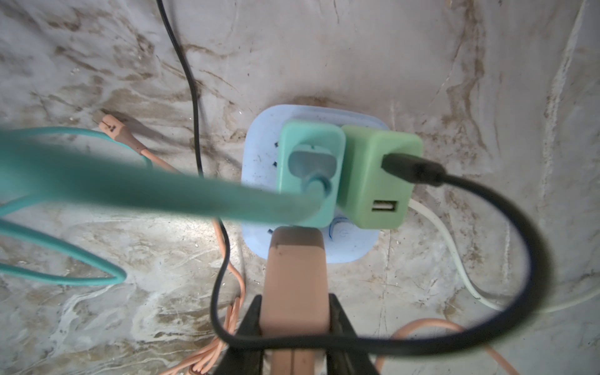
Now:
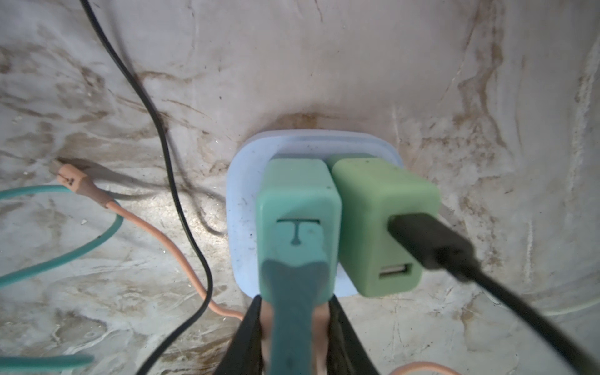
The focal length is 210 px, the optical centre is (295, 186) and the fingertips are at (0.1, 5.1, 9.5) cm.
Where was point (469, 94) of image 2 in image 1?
[456, 98]
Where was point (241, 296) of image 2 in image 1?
[242, 262]
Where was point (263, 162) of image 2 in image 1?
[279, 124]
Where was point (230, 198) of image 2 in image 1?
[246, 154]
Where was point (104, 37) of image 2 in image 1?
[162, 12]
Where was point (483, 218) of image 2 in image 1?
[466, 213]
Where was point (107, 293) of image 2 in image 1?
[119, 243]
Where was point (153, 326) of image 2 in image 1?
[156, 283]
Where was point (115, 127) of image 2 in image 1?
[156, 88]
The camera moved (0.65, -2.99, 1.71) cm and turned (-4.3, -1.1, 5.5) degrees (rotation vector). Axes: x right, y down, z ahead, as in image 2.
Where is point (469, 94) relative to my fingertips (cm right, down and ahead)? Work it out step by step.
Match in image 1: (456, 98)
Lens distortion: small
Without the rotation = (456, 98) rotated by (4.3, 1.1, -5.5) degrees = (458, 61)
Disparity in y = 61 - 94 = -33 px
Pixels from centre = 61 - 186 = -125 px
Depth = (focal length · move down - pixels from centre · move ahead) / disparity = (210 · (-2.99) - (-125) · 1.71) / (-33) = (-627.9 - (-213.75)) / (-33) = -414.15 / (-33) = 12.5 cm
Right of the camera ≈ 10.4 cm
Down from the camera ≈ -5.1 cm
From the fingertips = (right, down, depth) - fingertips = (10.4, -5.1, 12.5) - (0.1, 5.1, 9.5) = (10.3, -10.2, 3.0) cm
Would the fingertips close on that exact spot? no
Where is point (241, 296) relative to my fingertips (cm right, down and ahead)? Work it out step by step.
Match in image 1: (242, 262)
Lens distortion: small
Without the rotation = (242, 262) rotated by (4.3, 1.1, -5.5) degrees = (254, 249)
Disparity in y = 249 - 296 = -47 px
Pixels from centre = 249 - 186 = 63 px
Depth = (focal length · move down - pixels from centre · move ahead) / disparity = (210 · (-2.99) - 63 · 1.71) / (-47) = (-627.9 - 107.73) / (-47) = -735.63 / (-47) = 15.7 cm
Right of the camera ≈ -4.1 cm
Down from the camera ≈ 7.7 cm
From the fingertips = (right, down, depth) - fingertips = (-4.1, 7.7, 15.7) - (0.1, 5.1, 9.5) = (-4.2, 2.6, 6.2) cm
Would the fingertips close on that exact spot? no
